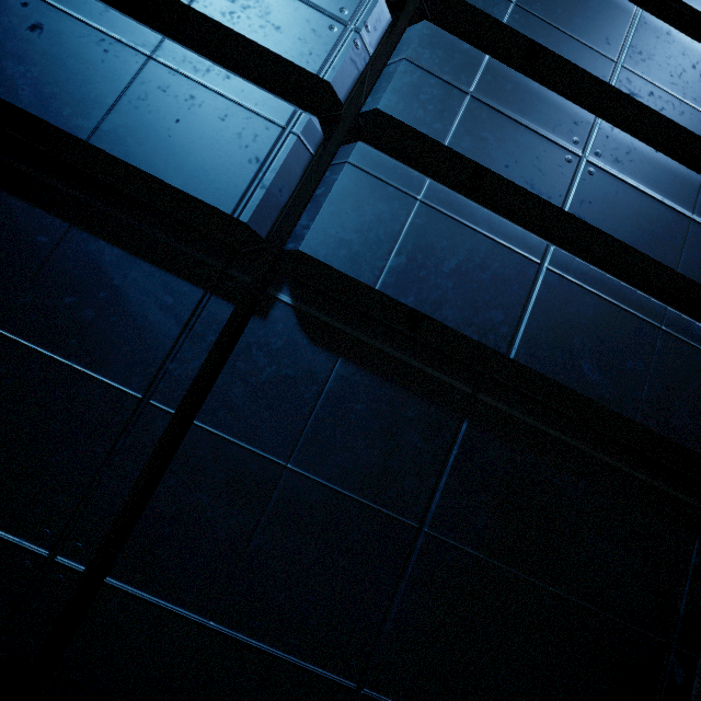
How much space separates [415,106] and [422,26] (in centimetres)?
53

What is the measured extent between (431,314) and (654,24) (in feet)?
8.36

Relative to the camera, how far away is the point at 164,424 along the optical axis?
66.0 inches

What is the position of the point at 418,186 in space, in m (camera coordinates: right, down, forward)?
(0.36, -0.86, 1.83)

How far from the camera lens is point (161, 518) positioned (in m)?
1.61

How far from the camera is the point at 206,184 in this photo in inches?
65.8

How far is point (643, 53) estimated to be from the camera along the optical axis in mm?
2217

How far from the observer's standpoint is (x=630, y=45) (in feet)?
7.25

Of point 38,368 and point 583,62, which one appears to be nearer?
point 38,368

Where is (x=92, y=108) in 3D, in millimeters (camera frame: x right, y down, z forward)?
(-1213, -1136, 1648)

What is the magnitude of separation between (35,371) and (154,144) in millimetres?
1207

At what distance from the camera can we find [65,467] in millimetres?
1589

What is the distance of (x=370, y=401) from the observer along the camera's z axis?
6.02 ft

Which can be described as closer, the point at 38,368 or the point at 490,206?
the point at 38,368

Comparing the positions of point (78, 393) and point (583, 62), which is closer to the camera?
point (78, 393)

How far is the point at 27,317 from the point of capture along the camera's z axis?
5.46ft

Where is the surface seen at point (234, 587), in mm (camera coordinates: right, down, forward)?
(-531, 1090, 1610)

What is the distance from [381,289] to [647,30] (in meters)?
2.55

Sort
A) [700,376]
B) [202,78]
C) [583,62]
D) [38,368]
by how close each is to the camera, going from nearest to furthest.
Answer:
[38,368]
[202,78]
[700,376]
[583,62]

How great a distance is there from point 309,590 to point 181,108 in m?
2.40

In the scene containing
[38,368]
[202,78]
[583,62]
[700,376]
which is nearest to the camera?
[38,368]

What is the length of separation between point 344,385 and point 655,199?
211 cm

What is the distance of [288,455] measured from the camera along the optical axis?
1.73 metres
